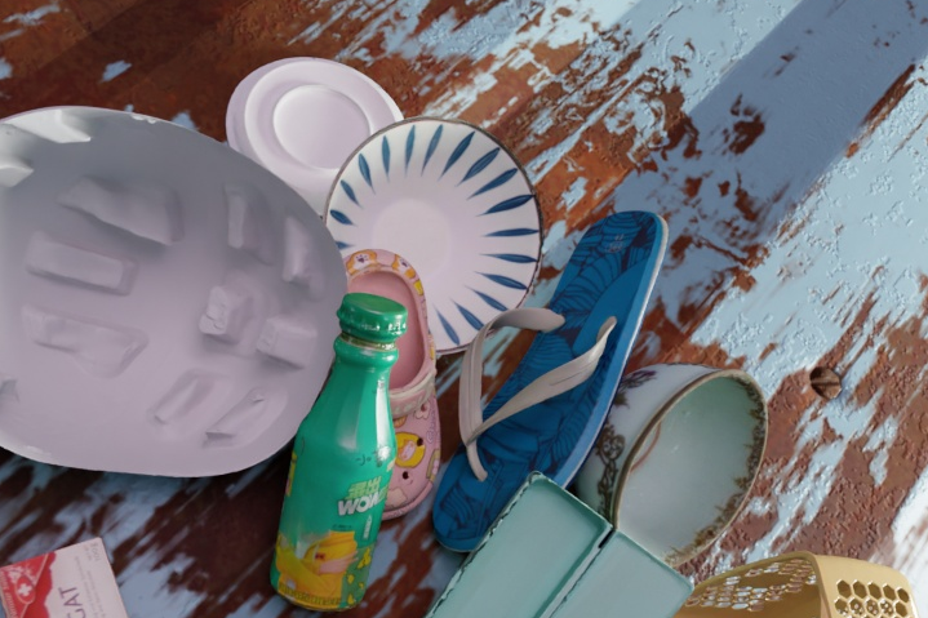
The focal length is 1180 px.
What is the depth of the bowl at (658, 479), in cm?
88.6
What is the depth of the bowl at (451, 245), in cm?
91.7
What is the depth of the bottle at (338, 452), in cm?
78.4
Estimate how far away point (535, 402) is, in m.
0.828
